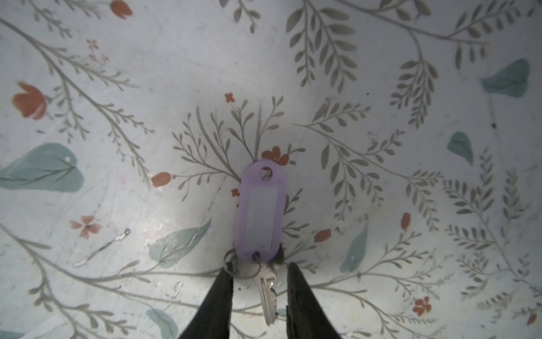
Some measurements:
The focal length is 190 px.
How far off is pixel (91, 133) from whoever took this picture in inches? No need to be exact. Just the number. 3
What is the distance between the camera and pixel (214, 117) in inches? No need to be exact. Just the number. 3
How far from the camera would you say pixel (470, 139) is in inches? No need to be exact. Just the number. 4
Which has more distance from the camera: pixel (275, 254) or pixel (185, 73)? pixel (275, 254)
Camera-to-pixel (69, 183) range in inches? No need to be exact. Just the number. 3
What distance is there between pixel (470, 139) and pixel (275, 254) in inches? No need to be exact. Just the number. 5
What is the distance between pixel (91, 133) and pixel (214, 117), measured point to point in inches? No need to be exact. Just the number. 2
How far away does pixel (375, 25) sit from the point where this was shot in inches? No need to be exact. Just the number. 3
